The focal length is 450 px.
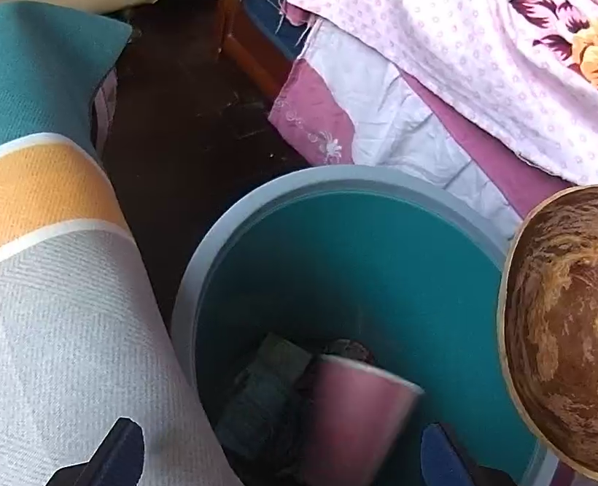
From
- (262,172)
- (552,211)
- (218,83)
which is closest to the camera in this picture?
(552,211)

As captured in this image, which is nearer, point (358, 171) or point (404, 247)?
point (358, 171)

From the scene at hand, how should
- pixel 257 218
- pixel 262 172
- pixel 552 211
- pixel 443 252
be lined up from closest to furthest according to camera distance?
1. pixel 552 211
2. pixel 257 218
3. pixel 443 252
4. pixel 262 172

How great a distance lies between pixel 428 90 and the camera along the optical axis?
0.363 meters

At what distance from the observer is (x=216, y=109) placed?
3.028 ft

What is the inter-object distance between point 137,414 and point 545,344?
0.142m

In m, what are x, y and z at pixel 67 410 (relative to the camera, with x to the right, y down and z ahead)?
(-0.071, 0.049, 0.117)

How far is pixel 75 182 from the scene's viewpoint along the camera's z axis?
6.52 inches

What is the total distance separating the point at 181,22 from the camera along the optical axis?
1053mm

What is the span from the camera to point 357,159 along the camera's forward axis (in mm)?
457

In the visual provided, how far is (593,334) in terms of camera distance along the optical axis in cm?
14.5

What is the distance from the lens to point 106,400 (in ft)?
0.399

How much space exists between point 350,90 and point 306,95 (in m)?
0.082

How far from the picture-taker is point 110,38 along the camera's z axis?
31.0 cm

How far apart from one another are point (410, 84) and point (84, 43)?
26.9 centimetres

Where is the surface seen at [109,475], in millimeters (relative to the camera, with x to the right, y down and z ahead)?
(-42, 50, 82)

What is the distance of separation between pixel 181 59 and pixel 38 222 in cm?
96.7

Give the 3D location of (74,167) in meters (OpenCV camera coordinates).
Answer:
(-0.094, -0.035, 0.171)

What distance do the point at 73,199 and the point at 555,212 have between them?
176mm

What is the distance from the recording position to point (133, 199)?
0.788 m

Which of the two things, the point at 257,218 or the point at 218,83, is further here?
the point at 218,83

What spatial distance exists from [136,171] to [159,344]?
29.30 inches

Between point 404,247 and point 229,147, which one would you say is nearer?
point 404,247
